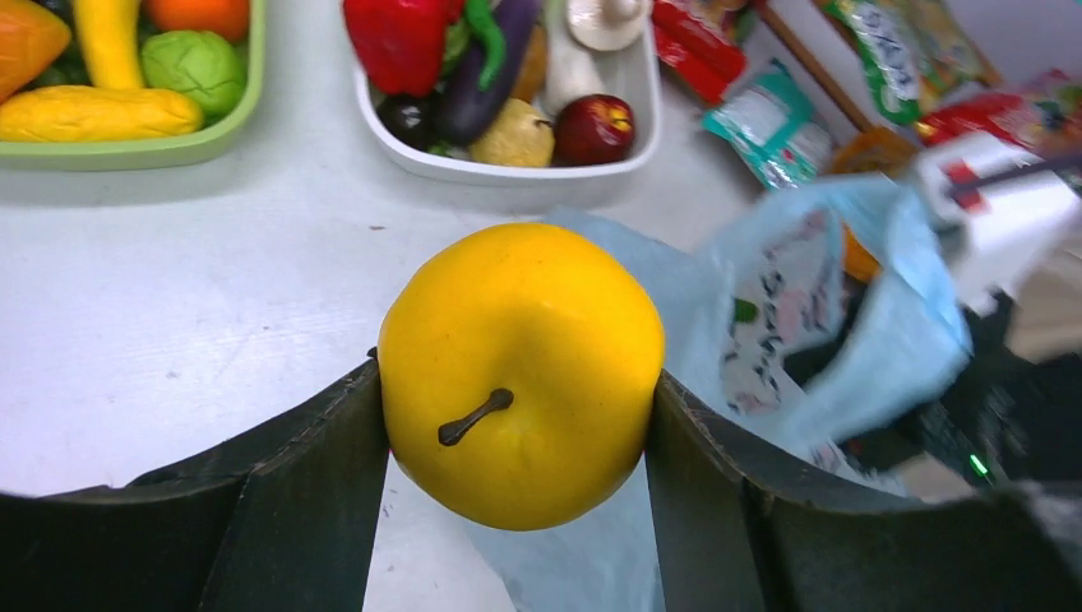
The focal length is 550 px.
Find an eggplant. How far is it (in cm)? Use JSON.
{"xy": [471, 105], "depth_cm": 43.3}
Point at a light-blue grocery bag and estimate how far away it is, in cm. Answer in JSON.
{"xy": [888, 383], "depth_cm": 17.1}
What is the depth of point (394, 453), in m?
0.132
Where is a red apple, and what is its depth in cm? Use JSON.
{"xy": [595, 121], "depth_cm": 48.4}
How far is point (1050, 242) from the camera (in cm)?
21.4
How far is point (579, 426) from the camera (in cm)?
12.2
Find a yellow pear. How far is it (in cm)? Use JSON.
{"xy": [519, 347], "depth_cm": 12.1}
